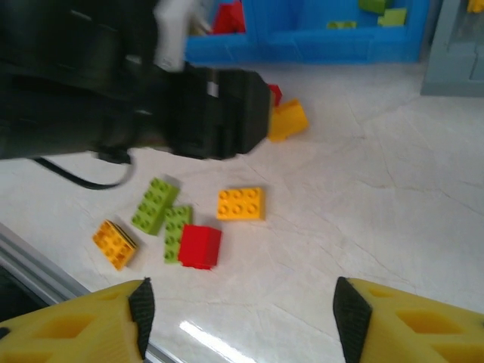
If I tell someone standing where the camera is to look left of the lime green brick located at [394, 18] to find the orange-yellow brick located at [239, 204], is that correct advice? yes
A curtain drawn sideways across the camera's view hides the orange-yellow brick located at [239, 204] sooner than the lime green brick located at [394, 18]. Was it drawn from the left or right? left
